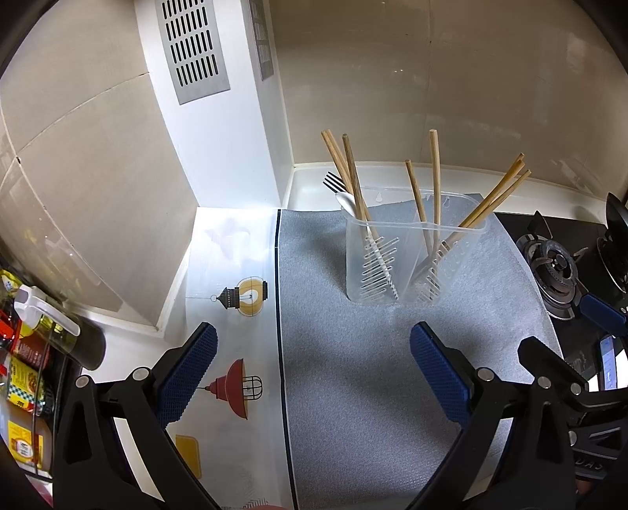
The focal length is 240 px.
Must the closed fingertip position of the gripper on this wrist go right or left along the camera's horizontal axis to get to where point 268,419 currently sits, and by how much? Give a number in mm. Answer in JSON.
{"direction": "left", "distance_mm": 52}

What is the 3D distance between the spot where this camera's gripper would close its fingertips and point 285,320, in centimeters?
19.6

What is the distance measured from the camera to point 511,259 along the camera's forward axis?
0.292 metres

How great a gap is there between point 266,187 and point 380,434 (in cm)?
36.7

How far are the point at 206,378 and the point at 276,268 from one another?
196 mm

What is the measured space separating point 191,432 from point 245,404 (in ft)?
0.272

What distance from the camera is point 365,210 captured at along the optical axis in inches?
8.82

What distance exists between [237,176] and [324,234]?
0.172m

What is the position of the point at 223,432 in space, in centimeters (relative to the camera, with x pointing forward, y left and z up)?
(21.4, 10.6, -20.9)

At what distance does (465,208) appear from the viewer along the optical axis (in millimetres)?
398

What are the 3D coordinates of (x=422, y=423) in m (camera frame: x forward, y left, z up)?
(0.206, -0.125, -0.193)

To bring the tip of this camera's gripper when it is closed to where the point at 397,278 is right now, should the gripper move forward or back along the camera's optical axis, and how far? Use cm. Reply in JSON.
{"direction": "forward", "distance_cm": 14.0}

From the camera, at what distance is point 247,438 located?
211 millimetres

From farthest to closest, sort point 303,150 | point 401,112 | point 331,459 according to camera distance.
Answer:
point 303,150 → point 401,112 → point 331,459

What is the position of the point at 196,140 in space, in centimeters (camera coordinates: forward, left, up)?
(28.6, 16.8, 16.4)

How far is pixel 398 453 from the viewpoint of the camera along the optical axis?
0.188 m

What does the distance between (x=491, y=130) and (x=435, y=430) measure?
0.546 meters

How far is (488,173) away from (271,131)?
0.481 m

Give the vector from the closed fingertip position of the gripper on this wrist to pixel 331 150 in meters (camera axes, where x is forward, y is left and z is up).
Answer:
(0.060, -0.015, 0.124)

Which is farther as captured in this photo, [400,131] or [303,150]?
[303,150]

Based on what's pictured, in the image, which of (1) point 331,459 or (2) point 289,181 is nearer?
(1) point 331,459

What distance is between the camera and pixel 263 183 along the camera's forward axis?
1.136 ft

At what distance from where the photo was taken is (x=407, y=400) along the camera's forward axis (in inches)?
9.05

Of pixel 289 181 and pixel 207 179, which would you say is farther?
pixel 289 181

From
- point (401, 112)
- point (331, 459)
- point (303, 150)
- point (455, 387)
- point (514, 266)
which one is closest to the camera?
point (455, 387)

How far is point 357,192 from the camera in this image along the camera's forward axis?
0.695 ft

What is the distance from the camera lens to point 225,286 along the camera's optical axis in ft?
1.121
